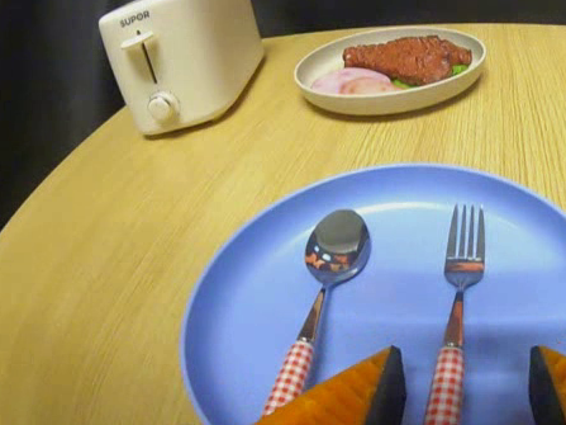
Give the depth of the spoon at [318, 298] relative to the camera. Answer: Roughly 20.6 centimetres.
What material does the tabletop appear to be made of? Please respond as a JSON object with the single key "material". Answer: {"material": "wood"}
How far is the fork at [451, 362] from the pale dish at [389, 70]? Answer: Roughly 34.5 centimetres.
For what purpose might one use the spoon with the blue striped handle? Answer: Its handle is red-and-white checked.
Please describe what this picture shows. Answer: A spoon and a fork with checked handles lie on a blue plate on a round table, with a cream toaster and an oval dish of meat-like food behind them and orange and black gripper fingers in the foreground.
